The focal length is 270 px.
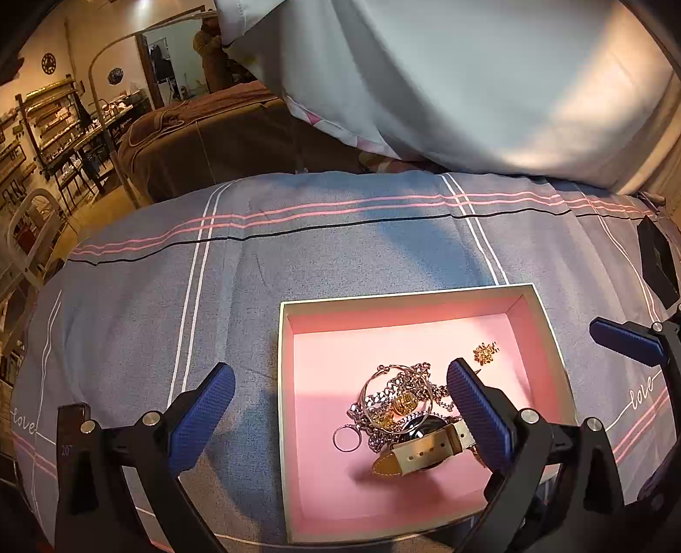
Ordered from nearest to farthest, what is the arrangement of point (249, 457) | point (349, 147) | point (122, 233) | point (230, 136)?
1. point (249, 457)
2. point (122, 233)
3. point (349, 147)
4. point (230, 136)

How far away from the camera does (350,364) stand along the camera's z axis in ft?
0.631

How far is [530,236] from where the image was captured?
26.5cm

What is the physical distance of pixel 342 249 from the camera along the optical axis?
10.23 inches

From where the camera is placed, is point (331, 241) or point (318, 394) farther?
point (331, 241)

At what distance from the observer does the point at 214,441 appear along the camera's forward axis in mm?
156

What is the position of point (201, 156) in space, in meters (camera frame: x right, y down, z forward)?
(-0.514, -0.450, 0.817)

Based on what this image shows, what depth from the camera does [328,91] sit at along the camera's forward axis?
32.2cm

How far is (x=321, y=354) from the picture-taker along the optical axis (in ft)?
0.646

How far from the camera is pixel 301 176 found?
0.343m

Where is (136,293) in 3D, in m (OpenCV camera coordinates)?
(-0.235, 0.017, 0.239)

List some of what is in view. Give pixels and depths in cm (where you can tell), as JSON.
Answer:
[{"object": "large pale pillow", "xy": [471, 82], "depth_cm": 25.2}, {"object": "open box", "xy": [406, 299], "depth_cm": 17.7}, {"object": "small black box", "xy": [657, 264]}, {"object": "gold brooch", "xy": [486, 352], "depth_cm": 19.3}, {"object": "grey-blue bedcover", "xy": [298, 255], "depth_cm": 25.9}, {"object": "cream-strapped watch", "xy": [428, 450], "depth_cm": 11.0}]

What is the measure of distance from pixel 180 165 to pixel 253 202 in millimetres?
780

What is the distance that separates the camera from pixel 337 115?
358 mm

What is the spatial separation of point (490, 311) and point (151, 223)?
1.434ft

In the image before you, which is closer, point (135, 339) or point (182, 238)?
point (135, 339)

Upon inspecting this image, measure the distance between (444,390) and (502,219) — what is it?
0.226 meters

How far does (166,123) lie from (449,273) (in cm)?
111.2
